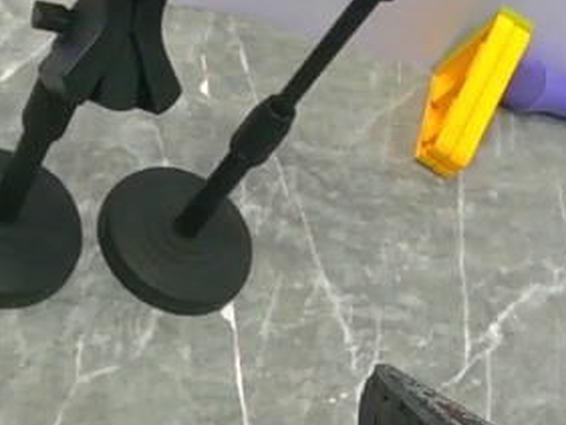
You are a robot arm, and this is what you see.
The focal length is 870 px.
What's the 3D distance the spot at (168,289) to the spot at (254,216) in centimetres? 11.3 centimetres.
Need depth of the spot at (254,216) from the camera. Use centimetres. 64.4 centimetres.
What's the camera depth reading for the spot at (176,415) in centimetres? 52.4 centimetres.
